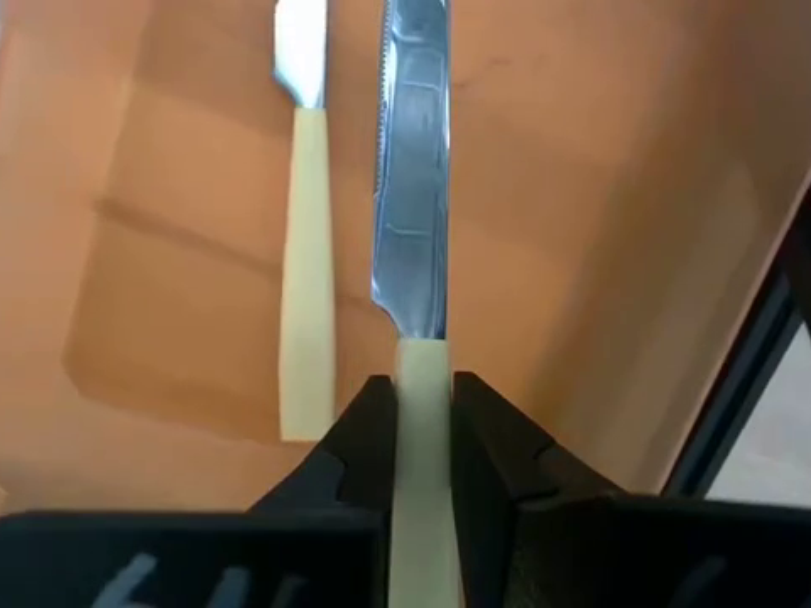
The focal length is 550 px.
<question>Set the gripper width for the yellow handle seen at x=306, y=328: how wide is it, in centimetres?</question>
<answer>1.7 centimetres</answer>
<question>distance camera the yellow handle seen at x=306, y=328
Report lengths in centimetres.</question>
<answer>18.7 centimetres</answer>
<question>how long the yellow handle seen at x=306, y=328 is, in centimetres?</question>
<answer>11.3 centimetres</answer>
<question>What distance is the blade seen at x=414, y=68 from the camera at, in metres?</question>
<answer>0.112 metres</answer>
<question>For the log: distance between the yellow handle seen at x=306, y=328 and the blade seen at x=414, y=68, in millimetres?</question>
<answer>98 millimetres</answer>
